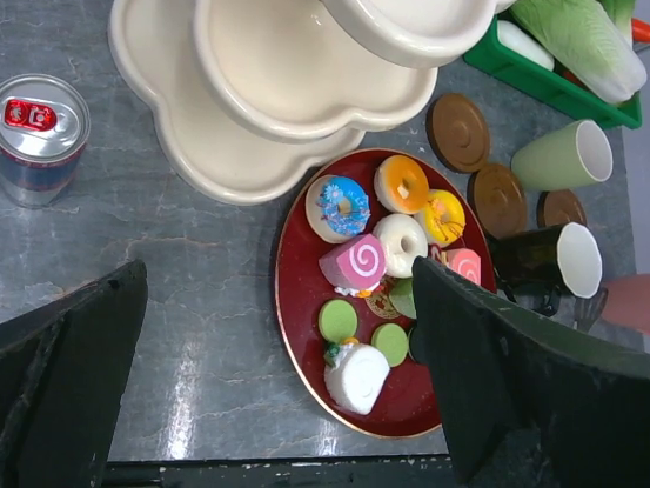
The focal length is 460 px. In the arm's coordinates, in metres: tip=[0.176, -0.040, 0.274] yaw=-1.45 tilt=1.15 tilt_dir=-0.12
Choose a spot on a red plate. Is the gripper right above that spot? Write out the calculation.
Red plate: at (403, 412)
Where the gripper would land: (128, 295)
Error right in the picture ≈ 0.290 m
Error up in the picture ≈ -0.118 m
Picture right, in the arm's axes = (cos(yaw), sin(yaw)) = (cos(-1.45), sin(-1.45)) = (0.121, -0.993)
Picture up, in the arm's axes = (-sin(yaw), cos(yaw)) = (0.993, 0.121)
Move = error right × picture right + error up × picture up = 0.290 × (0.121, -0.993) + (-0.118) × (0.993, 0.121) = (-0.082, -0.302) m
Target = tip + move = (0.176, -0.040) + (-0.082, -0.302) = (0.094, -0.342) m
Distance to move = √((-0.082)² + (-0.302)²) = 0.313 m
Lined up (within 0.02 m)? 0.313 ≥ 0.02, so no
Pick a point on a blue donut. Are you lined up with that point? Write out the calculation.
Blue donut: at (339, 188)
Where the gripper would land: (128, 295)
Error right in the picture ≈ 0.188 m
Error up in the picture ≈ 0.105 m
Picture right, in the arm's axes = (cos(yaw), sin(yaw)) = (cos(-1.45), sin(-1.45)) = (0.121, -0.993)
Picture up, in the arm's axes = (-sin(yaw), cos(yaw)) = (0.993, 0.121)
Move = error right × picture right + error up × picture up = 0.188 × (0.121, -0.993) + 0.105 × (0.993, 0.121) = (0.127, -0.174) m
Target = tip + move = (0.176, -0.040) + (0.127, -0.174) = (0.303, -0.214) m
Distance to move = √(0.127² + (-0.174)²) = 0.215 m
Lined up (within 0.02 m)? 0.215 ≥ 0.02, so no
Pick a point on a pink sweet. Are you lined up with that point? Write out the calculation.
Pink sweet: at (354, 265)
Where the gripper would land: (128, 295)
Error right in the picture ≈ 0.204 m
Error up in the picture ≈ 0.031 m
Picture right, in the arm's axes = (cos(yaw), sin(yaw)) = (cos(-1.45), sin(-1.45)) = (0.121, -0.993)
Picture up, in the arm's axes = (-sin(yaw), cos(yaw)) = (0.993, 0.121)
Move = error right × picture right + error up × picture up = 0.204 × (0.121, -0.993) + 0.031 × (0.993, 0.121) = (0.055, -0.199) m
Target = tip + move = (0.176, -0.040) + (0.055, -0.199) = (0.231, -0.239) m
Distance to move = √(0.055² + (-0.199)²) = 0.206 m
Lined up (within 0.02 m)? 0.206 ≥ 0.02, so no
